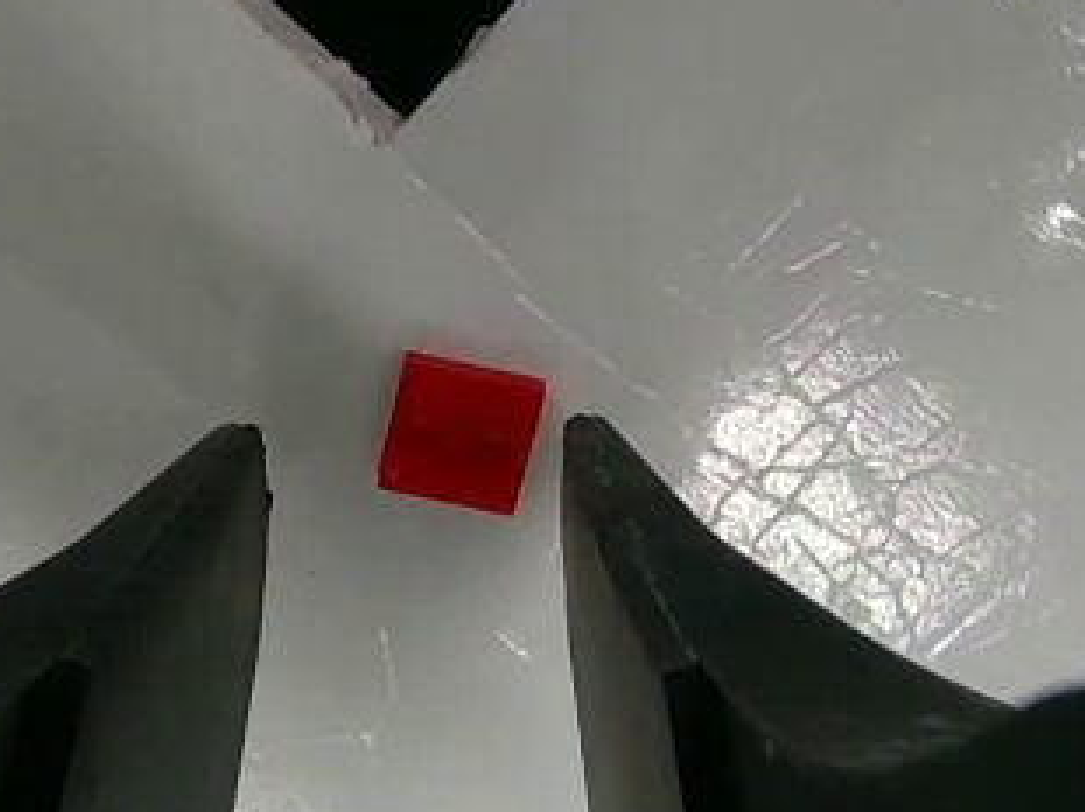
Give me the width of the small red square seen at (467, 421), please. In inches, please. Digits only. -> 0.6
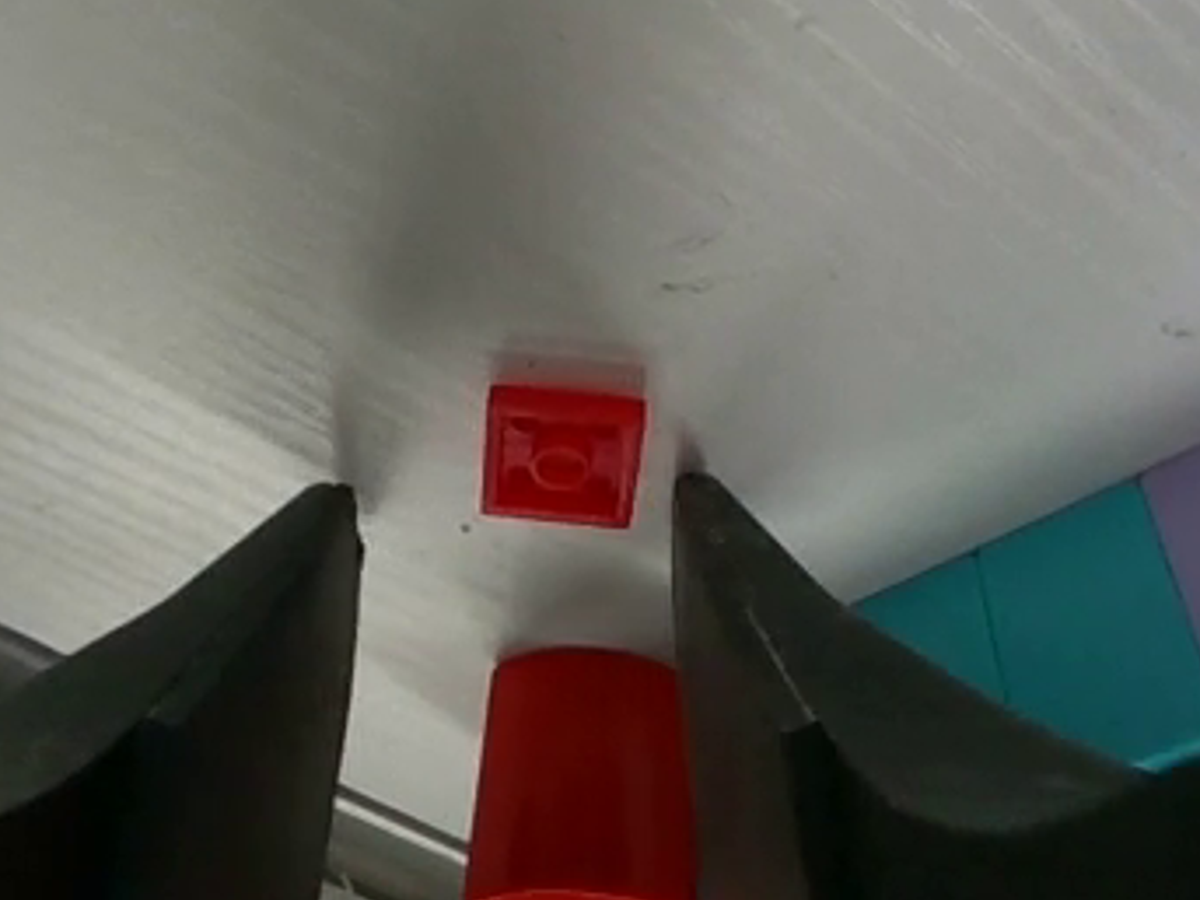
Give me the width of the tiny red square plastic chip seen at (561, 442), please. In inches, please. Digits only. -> 0.6
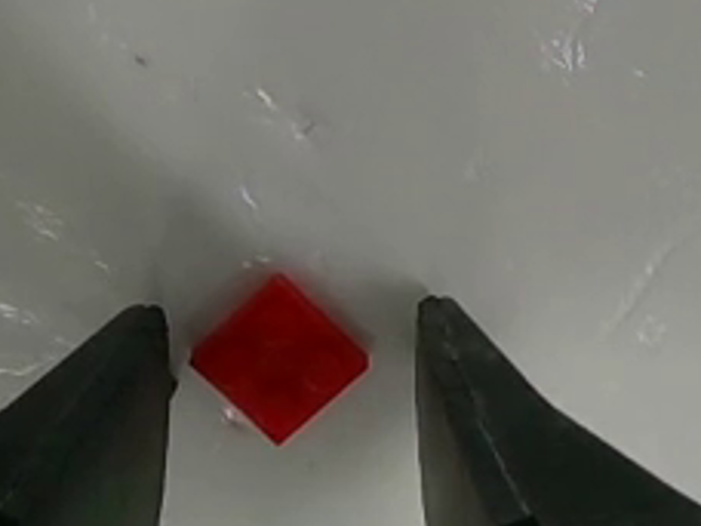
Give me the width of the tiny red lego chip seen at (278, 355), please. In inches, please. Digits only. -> 0.6
